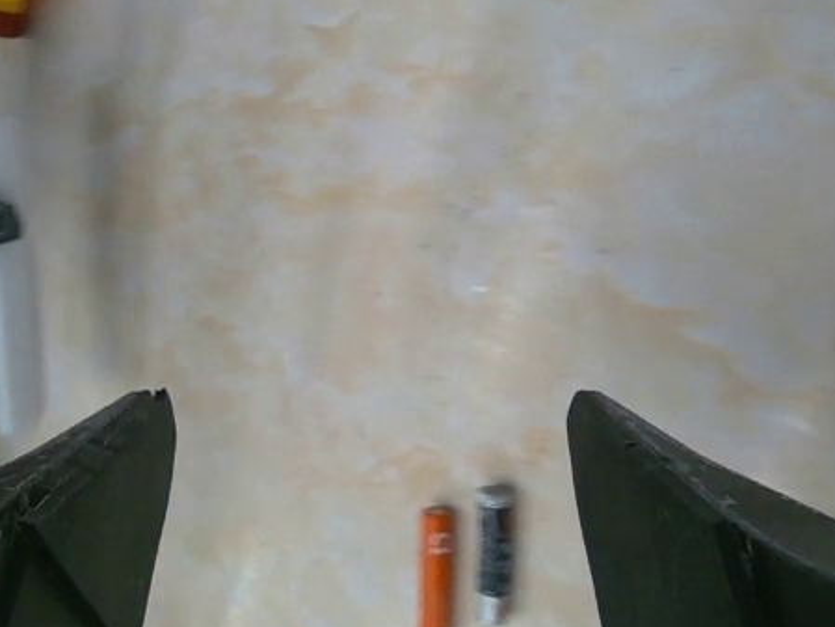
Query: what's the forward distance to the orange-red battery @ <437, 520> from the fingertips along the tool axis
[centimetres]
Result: 3.2
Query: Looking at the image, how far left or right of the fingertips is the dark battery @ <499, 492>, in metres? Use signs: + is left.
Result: -0.038
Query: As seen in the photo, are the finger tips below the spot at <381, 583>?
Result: no
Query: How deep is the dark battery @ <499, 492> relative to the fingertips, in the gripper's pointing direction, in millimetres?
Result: 33
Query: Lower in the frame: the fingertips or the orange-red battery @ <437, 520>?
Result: the orange-red battery @ <437, 520>
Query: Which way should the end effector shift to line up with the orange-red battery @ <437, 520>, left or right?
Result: right
